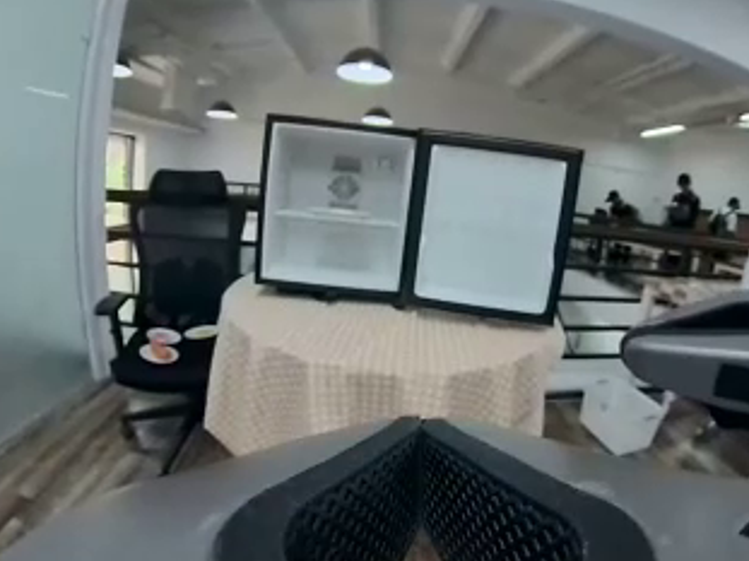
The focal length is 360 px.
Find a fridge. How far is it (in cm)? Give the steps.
Pixel: (410, 220)
Edge pixels: (404, 304), (425, 132)
Span in the image = √((425 - 404)² + (304 - 132)²) = 173 px
Actual span ≈ 44.5 cm
Distance from the camera = focal length × actual span / span in the image = 360 × 44.5 / 173 = 92.6 cm
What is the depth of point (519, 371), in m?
0.750
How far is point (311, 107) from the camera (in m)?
4.668
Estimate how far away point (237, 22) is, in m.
3.809
